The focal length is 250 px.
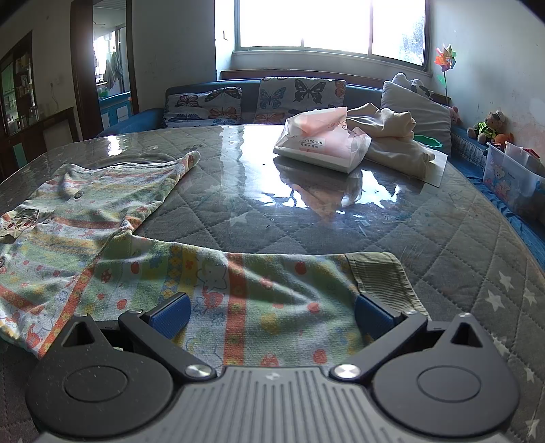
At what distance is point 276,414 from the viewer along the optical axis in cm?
4.2

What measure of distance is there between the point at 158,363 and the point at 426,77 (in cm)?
301.5

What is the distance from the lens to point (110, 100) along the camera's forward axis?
8.144 feet

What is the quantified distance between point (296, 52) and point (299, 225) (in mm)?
2484

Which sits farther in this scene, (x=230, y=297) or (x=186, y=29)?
(x=186, y=29)

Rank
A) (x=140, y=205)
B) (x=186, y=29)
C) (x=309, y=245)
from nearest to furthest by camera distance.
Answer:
(x=309, y=245)
(x=140, y=205)
(x=186, y=29)

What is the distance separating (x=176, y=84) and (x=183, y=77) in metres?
0.086

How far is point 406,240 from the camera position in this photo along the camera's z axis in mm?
210

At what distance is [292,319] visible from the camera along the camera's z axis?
0.144 m

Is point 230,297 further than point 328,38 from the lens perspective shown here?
No

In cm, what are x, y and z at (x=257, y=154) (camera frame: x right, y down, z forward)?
(-2.3, -12.6, 37.9)

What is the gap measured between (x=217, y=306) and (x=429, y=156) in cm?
36.6

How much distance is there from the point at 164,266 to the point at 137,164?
11.26 inches

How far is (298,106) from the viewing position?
1572 mm

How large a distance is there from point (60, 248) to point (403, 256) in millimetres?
328

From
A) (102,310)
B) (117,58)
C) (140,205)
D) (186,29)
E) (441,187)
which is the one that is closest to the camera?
(102,310)

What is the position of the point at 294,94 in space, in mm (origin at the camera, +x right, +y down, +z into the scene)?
(149, -969, 1548)

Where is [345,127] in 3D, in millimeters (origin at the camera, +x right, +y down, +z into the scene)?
(92, -136, 289)

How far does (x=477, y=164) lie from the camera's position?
1.182 m

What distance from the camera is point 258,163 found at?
346mm

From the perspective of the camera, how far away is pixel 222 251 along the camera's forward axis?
0.185 metres

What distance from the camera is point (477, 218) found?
0.797ft

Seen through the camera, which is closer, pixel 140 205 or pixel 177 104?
pixel 140 205
